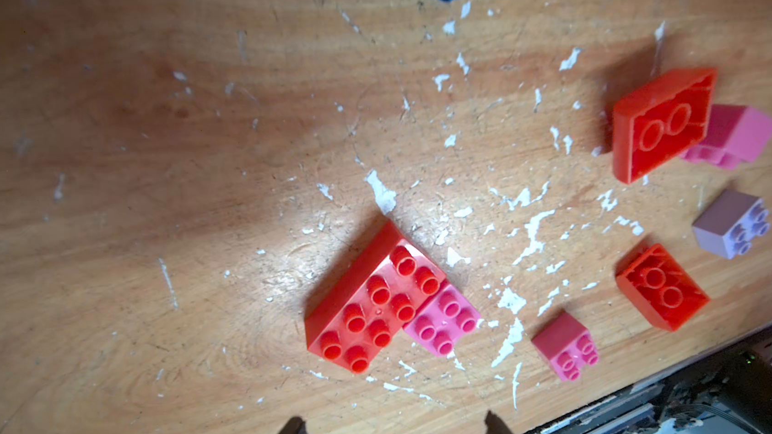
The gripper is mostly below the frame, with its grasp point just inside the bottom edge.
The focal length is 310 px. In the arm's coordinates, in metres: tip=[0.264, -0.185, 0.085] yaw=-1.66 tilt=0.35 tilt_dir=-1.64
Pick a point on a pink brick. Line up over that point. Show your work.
Pink brick: pixel (564, 344)
Spot straight below the gripper: (355, 334)
Gap right in the image: about 0.138 m
Gap up in the image: about -0.050 m
Image right, in the arm's axes = (cos(yaw), sin(yaw)) = (cos(-1.66), sin(-1.66)) = (-0.089, -0.996)
Image up, in the arm's axes = (-sin(yaw), cos(yaw)) = (0.996, -0.089)
Move = gap right * image right + gap up * image up = 0.138 * (-0.089, -0.996) + (-0.050) * (0.996, -0.089) = (-0.062, -0.133) m
Goal = tip + move = (0.264, -0.185) + (-0.062, -0.133) = (0.202, -0.318) m
Distance to move = sqrt((-0.062)^2 + (-0.133)^2) = 0.147 m
Lined up before the move (within 0.02 m)? 0.147 >= 0.02, so no
